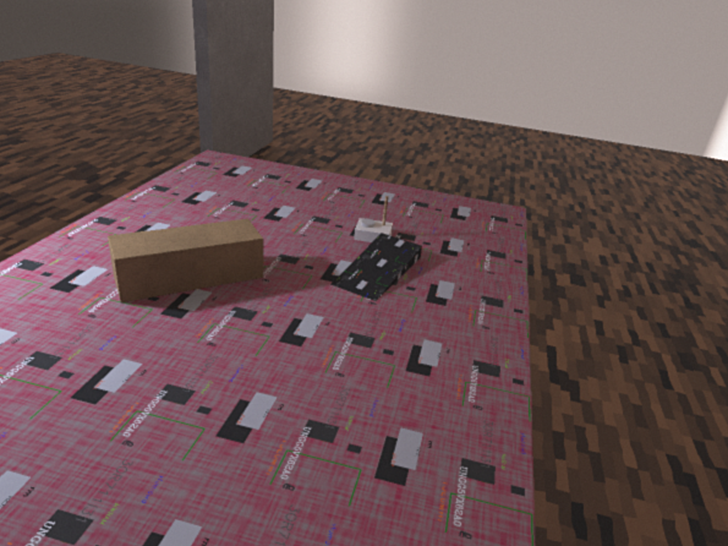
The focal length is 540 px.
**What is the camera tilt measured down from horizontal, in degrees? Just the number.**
30

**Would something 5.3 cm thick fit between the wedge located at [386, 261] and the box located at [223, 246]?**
Yes

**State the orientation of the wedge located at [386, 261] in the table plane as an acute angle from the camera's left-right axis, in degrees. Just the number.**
61

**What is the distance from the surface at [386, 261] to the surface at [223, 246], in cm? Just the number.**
26.4

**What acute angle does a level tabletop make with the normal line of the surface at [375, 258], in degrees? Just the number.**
82

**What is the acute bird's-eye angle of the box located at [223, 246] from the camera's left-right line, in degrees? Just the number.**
28

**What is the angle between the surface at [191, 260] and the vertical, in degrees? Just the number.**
0

